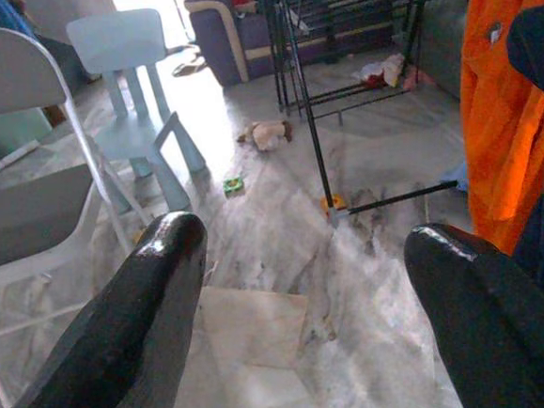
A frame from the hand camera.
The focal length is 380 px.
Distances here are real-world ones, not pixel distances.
Going straight from pixel [342, 313] to pixel [263, 350] covers 0.21 metres.
Pixel [218, 299] lies at roughly 1.05 metres from the camera.
Going straight from pixel [218, 299] to pixel [497, 260] covers 1.03 metres.
